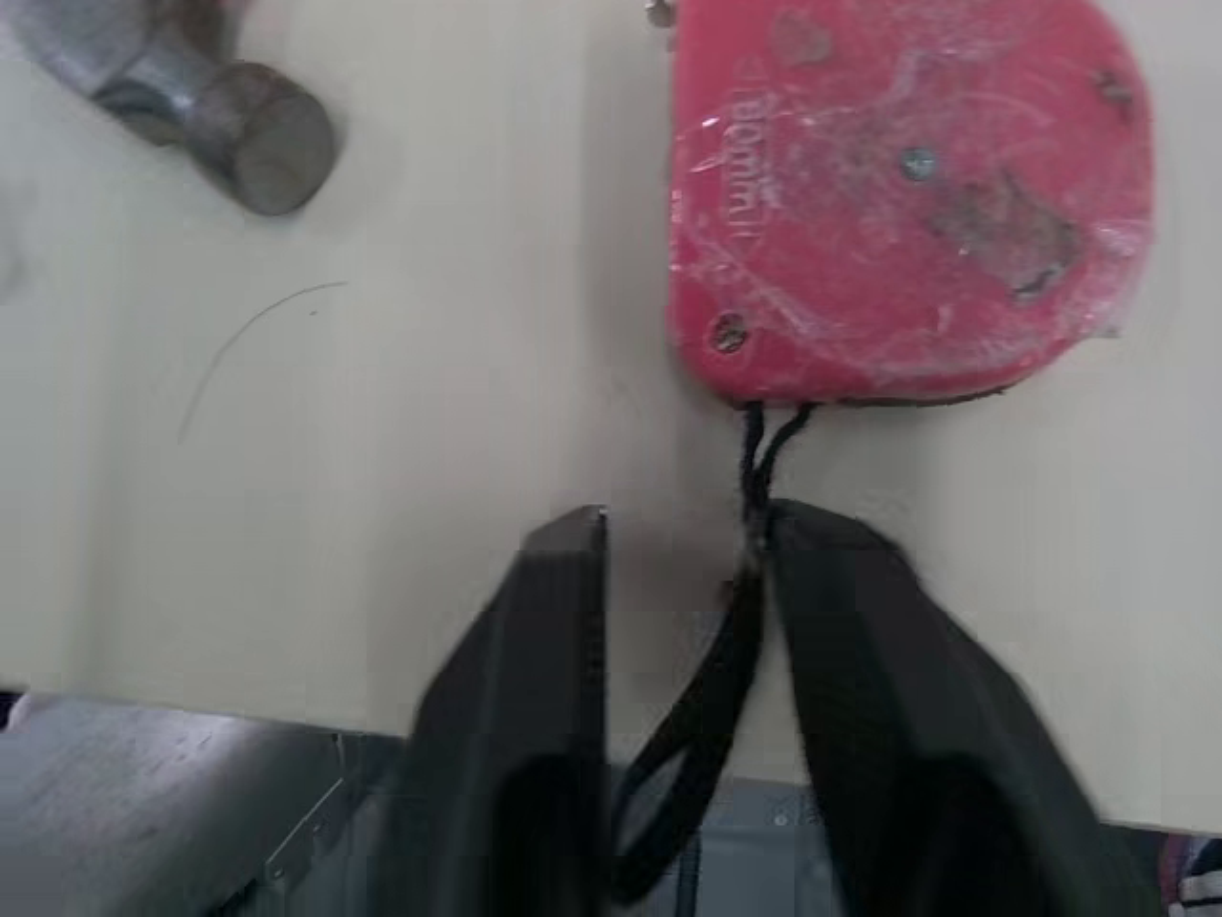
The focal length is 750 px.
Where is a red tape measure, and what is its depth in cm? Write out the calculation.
Location: (898, 193)
Edge pixels: (671, 202), (1154, 202)
Apparent size = 1154 − 671 = 483 px
True size ≈ 5.6 cm
Depth = focal length × true size ÷ apparent size = 750 × 5.6 ÷ 483 = 8.7 cm
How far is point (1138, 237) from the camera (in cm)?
8.6
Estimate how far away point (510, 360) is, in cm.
11.3
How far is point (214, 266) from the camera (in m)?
0.121
